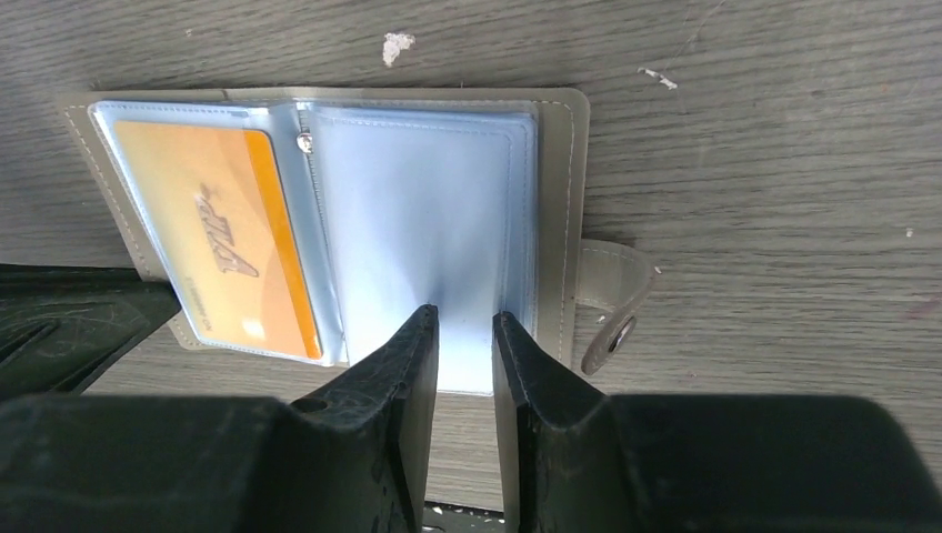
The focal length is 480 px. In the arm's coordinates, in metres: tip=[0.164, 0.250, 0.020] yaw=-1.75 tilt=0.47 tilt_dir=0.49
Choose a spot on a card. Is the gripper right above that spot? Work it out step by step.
Card: pixel (204, 182)
Spot straight below the gripper: (466, 318)
Gap right in the picture ~ -0.082 m
Gap up in the picture ~ 0.039 m
Picture right, in the arm's axes = (cos(yaw), sin(yaw)) = (cos(-1.75), sin(-1.75)) = (-0.178, -0.984)
Picture up, in the arm's axes = (-sin(yaw), cos(yaw)) = (0.984, -0.178)
Move = gap right * picture right + gap up * picture up = -0.082 * (-0.178, -0.984) + 0.039 * (0.984, -0.178) = (0.053, 0.074) m
Goal = tip + move = (0.164, 0.250) + (0.053, 0.074) = (0.217, 0.324) m
Distance to move = sqrt(0.053**2 + 0.074**2) = 0.091 m
Lined up (within 0.02 m)? 0.091 >= 0.02, so no
